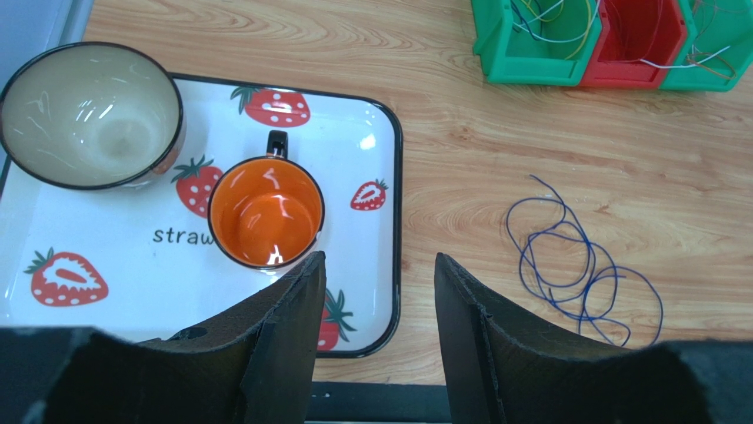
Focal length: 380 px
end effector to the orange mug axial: 15 cm
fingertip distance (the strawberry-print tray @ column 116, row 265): 31 cm
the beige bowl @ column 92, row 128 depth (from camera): 34 cm
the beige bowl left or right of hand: Left
